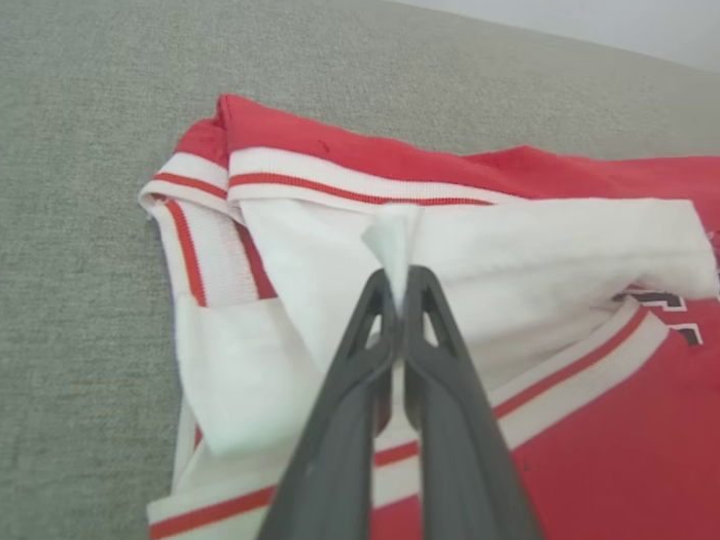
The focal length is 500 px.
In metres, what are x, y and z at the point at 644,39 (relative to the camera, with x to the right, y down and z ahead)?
(0.366, -0.297, 0.606)

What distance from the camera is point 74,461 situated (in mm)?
124

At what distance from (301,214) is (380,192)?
0.03m

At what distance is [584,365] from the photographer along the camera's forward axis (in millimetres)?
155

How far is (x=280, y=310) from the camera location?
0.14 m

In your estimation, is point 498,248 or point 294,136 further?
point 294,136

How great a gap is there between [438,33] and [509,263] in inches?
9.49

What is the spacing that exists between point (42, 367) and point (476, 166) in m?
0.16

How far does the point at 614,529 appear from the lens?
13.5cm

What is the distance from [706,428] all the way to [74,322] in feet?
0.66

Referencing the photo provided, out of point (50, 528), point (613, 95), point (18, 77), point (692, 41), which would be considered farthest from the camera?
point (692, 41)

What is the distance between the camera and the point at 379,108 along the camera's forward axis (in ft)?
0.78

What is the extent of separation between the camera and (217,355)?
0.14 meters

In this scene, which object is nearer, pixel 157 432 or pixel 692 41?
pixel 157 432

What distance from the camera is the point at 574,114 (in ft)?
0.95

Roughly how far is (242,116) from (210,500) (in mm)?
122

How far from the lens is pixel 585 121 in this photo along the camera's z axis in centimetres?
28.8

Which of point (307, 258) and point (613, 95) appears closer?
point (307, 258)

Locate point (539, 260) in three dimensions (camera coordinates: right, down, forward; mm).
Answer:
(57, -3, 153)

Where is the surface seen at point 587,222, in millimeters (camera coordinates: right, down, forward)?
(76, -16, 160)

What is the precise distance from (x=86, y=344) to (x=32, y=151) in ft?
0.26

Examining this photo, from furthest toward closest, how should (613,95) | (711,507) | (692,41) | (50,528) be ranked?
(692,41)
(613,95)
(711,507)
(50,528)

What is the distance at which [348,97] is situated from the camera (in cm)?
24.0
